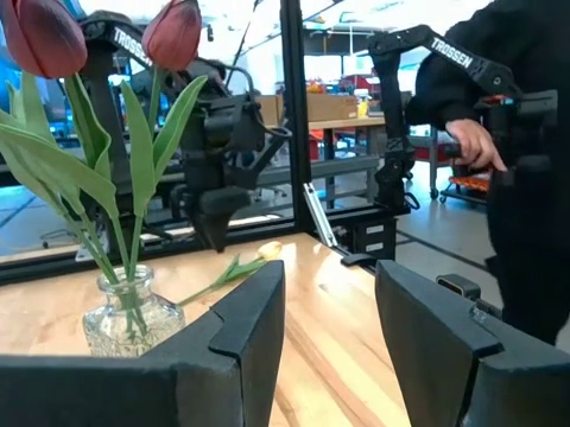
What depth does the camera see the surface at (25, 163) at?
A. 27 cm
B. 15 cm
A

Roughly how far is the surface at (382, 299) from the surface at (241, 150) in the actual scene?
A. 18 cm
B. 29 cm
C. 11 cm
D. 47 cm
D

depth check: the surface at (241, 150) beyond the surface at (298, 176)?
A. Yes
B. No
B

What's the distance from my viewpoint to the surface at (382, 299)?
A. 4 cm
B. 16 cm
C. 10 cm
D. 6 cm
C

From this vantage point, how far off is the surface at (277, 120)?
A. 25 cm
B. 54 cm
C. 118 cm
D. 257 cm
D

